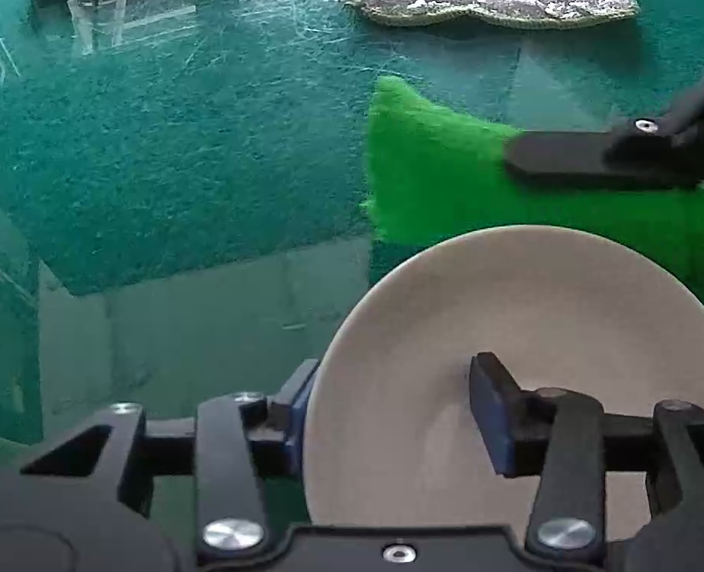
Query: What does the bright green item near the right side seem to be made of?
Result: It seems to be made of a soft, fuzzy fabric.
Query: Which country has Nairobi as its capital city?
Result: Nairobi is the capital of Kenya.
Query: Estimate depth: the spot at [546, 107]. No need to be exact.
Result: About 235 millimeters.
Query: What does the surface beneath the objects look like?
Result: It is a green, scratched-looking surface with some paler patches.
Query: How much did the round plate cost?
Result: The photo can't tell us that.
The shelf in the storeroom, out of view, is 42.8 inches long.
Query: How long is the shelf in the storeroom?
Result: 42.8 inches
Query: Tell me the distance from the viewpoint to the table at pixel [164, 136]. No need to be exact.
Result: About 228 millimeters.
Query: how far apart the table at pixel [164, 136] and the spot at [251, 412]
No need to be exact.
Result: About 164 millimeters.
